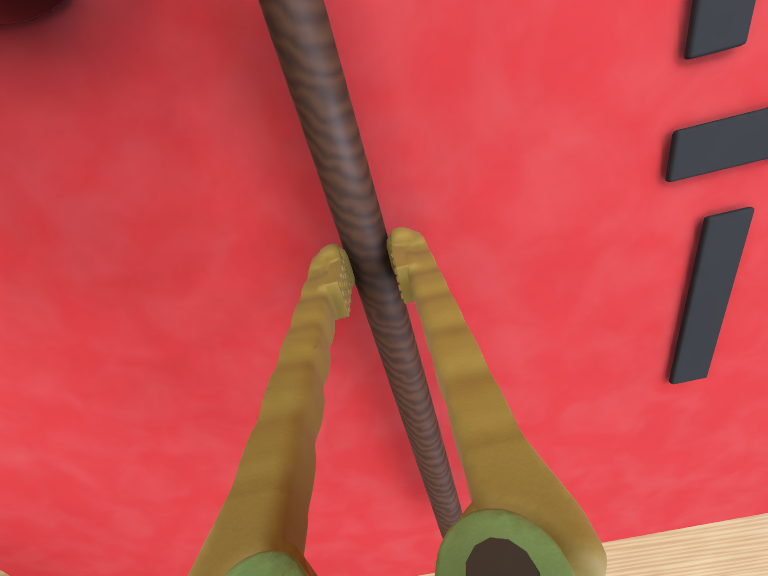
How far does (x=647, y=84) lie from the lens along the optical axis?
186 millimetres

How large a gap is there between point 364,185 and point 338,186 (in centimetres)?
1.2

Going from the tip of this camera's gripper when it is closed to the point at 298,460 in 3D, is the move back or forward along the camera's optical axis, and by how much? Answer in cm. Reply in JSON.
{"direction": "back", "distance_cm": 10.1}

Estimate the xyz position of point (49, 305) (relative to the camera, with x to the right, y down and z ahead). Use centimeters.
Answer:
(-23.0, 1.2, 22.9)

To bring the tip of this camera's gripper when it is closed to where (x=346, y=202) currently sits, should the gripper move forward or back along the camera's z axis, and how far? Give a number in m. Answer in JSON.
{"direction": "back", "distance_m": 0.022}

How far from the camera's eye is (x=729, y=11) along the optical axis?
16.7cm

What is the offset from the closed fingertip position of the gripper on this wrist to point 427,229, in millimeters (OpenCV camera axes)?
(36, -24, 45)

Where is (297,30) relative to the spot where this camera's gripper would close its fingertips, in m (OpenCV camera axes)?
(-0.024, -0.080, -0.051)

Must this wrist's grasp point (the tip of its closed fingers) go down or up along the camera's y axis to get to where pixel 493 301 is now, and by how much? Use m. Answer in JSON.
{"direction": "down", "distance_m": 0.024}

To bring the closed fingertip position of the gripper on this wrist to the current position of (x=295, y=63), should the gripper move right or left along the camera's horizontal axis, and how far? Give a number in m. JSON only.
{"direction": "left", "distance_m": 0.027}

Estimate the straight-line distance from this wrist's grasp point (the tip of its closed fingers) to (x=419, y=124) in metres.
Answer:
0.085

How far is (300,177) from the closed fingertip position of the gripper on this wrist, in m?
0.072

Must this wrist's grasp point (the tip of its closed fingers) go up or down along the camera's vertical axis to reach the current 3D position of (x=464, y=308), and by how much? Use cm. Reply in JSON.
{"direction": "down", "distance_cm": 2.9}

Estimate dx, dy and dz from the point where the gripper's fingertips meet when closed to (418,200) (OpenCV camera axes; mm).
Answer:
(29, -41, 36)

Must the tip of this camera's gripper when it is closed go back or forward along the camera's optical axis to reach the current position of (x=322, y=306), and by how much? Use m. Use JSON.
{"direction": "back", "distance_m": 0.047}

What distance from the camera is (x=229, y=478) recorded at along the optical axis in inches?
12.63

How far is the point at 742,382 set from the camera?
11.71 inches

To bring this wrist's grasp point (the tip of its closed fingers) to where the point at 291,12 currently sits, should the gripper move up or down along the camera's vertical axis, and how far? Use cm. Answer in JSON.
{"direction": "up", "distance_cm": 8.4}

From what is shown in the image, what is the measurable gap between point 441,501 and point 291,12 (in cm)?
31.2
